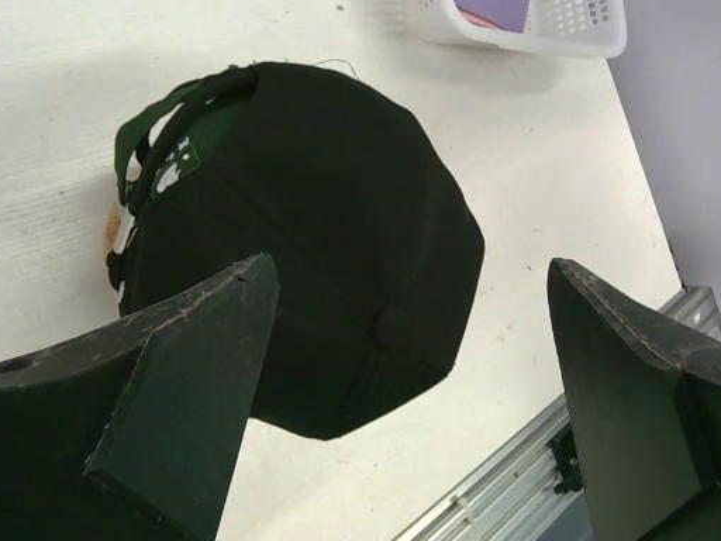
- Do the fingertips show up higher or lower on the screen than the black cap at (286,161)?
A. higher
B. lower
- B
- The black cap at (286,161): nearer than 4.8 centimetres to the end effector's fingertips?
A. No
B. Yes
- A
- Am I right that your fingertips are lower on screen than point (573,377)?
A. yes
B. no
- B
